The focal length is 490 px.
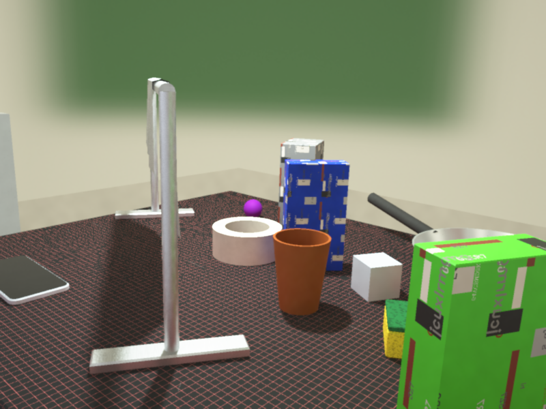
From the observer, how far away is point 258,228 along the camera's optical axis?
0.863 m

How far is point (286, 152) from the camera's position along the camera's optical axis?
914 millimetres

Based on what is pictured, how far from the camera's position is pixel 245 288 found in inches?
27.44

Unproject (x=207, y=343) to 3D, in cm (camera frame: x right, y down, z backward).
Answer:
(-7.0, 14.8, -52.7)

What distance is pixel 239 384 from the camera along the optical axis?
1.569 feet

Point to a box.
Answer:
(318, 201)

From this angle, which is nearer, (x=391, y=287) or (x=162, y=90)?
(x=162, y=90)

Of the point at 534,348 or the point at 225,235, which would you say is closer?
the point at 534,348

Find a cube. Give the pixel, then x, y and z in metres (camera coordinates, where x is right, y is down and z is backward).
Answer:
(376,277), at (0.139, 0.098, -0.663)

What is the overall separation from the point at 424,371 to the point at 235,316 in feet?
1.094

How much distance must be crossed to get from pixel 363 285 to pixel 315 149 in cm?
31.1

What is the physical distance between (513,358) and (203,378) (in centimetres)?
28.8

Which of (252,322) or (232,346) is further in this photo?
(252,322)

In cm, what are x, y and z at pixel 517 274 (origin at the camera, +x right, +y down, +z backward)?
(14.9, 4.3, -30.0)

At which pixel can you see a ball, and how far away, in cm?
(252, 208), 103.1 cm

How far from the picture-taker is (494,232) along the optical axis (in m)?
0.857

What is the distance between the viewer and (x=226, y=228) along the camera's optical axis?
81.0 centimetres

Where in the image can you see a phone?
(27, 281)

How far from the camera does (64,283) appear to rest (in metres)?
0.673

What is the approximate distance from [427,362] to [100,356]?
33.1 cm

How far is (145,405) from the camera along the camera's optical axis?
1.454 ft
